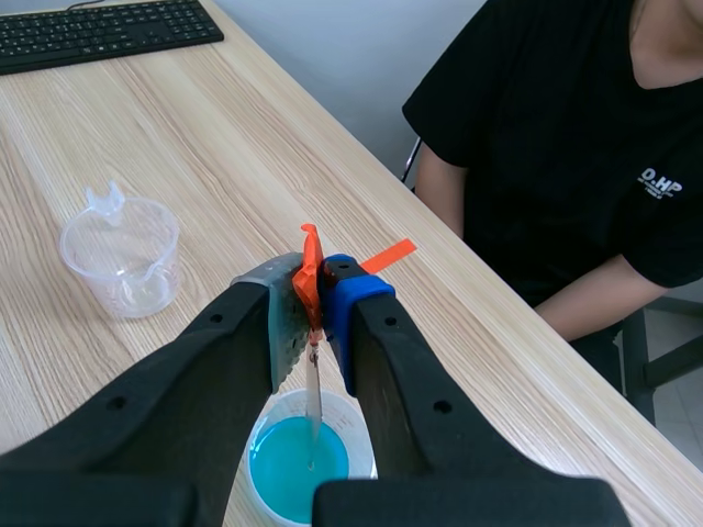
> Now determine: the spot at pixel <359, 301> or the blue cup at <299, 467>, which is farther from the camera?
the blue cup at <299, 467>
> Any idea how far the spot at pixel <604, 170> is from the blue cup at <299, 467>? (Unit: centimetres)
~49.9 centimetres
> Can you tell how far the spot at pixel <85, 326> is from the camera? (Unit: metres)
~0.405 metres
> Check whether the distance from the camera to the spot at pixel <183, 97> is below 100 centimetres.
yes
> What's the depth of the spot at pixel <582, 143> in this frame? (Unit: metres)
~0.536 metres
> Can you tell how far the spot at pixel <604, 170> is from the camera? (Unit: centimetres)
~54.2 centimetres
